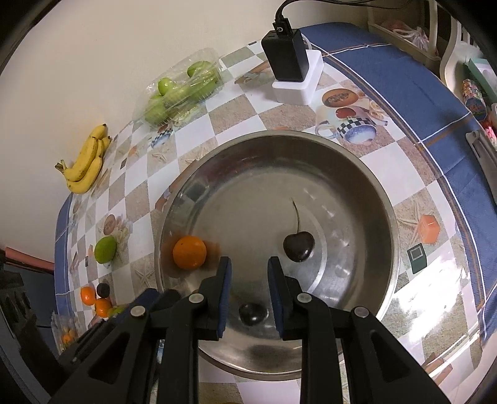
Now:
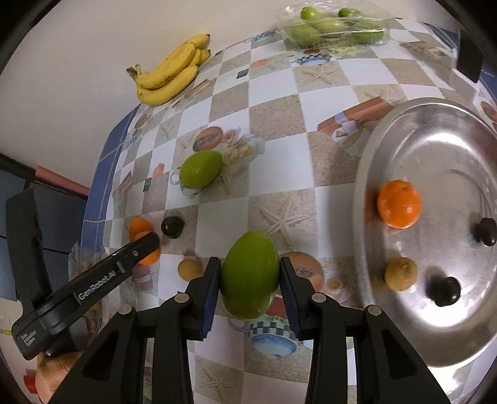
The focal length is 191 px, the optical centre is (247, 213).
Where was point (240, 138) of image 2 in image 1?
[122, 222]
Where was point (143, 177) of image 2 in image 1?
[83, 256]
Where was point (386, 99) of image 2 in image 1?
[199, 159]
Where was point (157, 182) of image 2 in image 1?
[91, 259]
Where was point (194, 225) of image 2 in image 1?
[112, 287]
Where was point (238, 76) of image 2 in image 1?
[121, 166]
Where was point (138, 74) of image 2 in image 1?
[64, 168]
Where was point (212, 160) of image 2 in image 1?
[108, 243]
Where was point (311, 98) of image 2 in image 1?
[153, 181]
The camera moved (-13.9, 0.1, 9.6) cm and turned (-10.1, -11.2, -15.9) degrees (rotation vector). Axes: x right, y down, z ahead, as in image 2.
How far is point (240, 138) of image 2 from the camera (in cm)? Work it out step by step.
Same point in image 1: (122, 222)
Lens distortion: too large to triangulate
Depth by eye ≈ 21.2 cm
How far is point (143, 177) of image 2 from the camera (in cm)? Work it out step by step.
Same point in image 1: (83, 256)
Lens distortion: too large to triangulate
Depth by eye ≈ 30.1 cm
